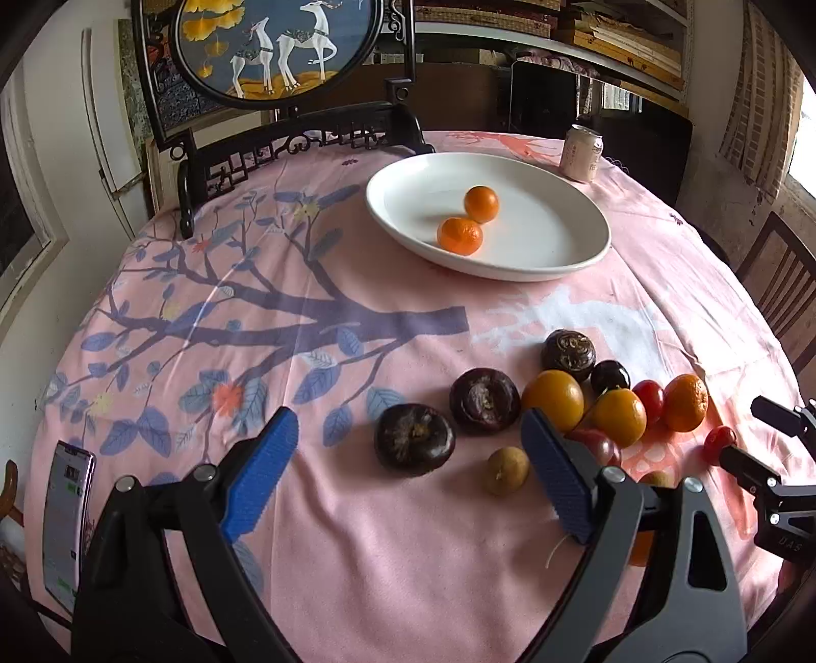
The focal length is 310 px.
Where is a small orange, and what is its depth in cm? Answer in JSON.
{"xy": [457, 235], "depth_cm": 24.0}
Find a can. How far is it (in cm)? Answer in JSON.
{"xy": [582, 146], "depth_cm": 37.8}
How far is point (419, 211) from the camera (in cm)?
32.0
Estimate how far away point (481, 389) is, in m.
0.170
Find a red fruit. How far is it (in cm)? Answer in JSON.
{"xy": [650, 392], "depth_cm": 15.5}
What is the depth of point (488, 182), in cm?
36.8
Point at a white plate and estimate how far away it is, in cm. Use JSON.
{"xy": [548, 231], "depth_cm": 30.1}
